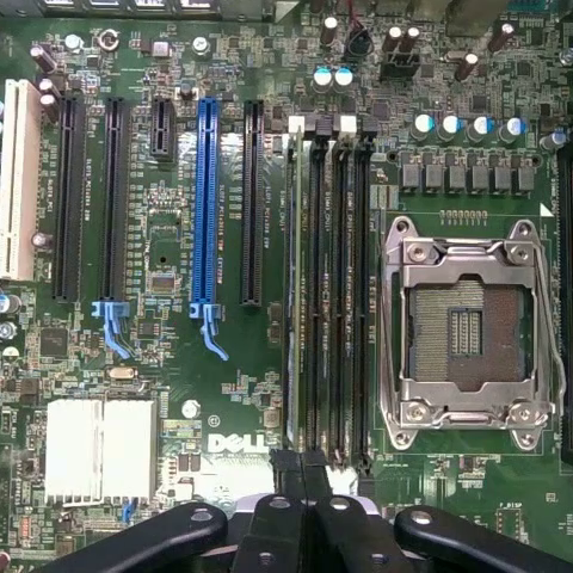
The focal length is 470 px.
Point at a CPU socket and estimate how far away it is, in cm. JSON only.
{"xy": [469, 358], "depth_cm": 20.6}
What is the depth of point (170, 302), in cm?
20.8
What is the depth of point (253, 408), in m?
0.21
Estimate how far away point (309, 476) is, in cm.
12.0
